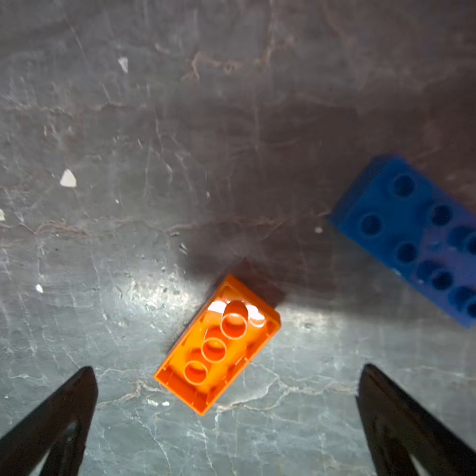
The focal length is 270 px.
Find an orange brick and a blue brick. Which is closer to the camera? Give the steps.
Orange brick: at (235, 324), depth ≈ 12.8 cm
Blue brick: at (459, 263), depth ≈ 9.9 cm
Depths: 9.9 < 12.8
Closer to the camera: blue brick
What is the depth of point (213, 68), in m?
0.116
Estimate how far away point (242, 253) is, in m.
0.130
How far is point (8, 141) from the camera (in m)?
0.138
